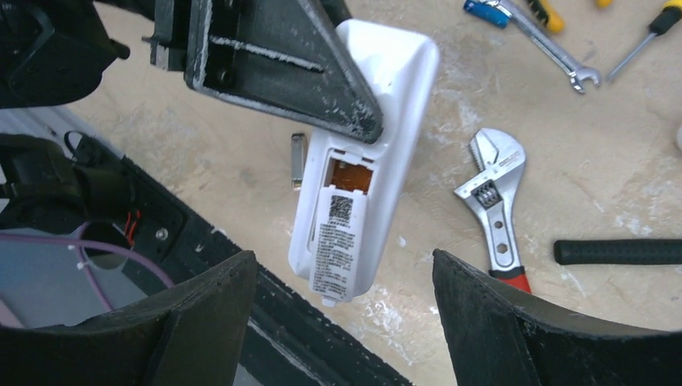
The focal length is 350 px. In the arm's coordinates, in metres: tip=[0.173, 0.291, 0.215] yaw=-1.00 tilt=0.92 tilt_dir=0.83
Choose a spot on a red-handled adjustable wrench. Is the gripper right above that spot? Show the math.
Red-handled adjustable wrench: at (486, 193)
Where the gripper would land: (354, 255)
Gap right in the picture ≈ 0.068 m
Gap up in the picture ≈ 0.039 m
Picture right, in the arm's axes = (cos(yaw), sin(yaw)) = (cos(-1.00), sin(-1.00)) = (0.540, -0.841)
Picture up, in the arm's axes = (-sin(yaw), cos(yaw)) = (0.841, 0.540)
Move = gap right · picture right + gap up · picture up = 0.068 · (0.540, -0.841) + 0.039 · (0.841, 0.540) = (0.070, -0.036) m
New position = tip + move = (0.173, 0.291) + (0.070, -0.036) = (0.243, 0.255) m
Distance to move = √(0.070² + (-0.036)²) = 0.079 m
Lined up (within 0.02 m)? 0.079 ≥ 0.02, so no
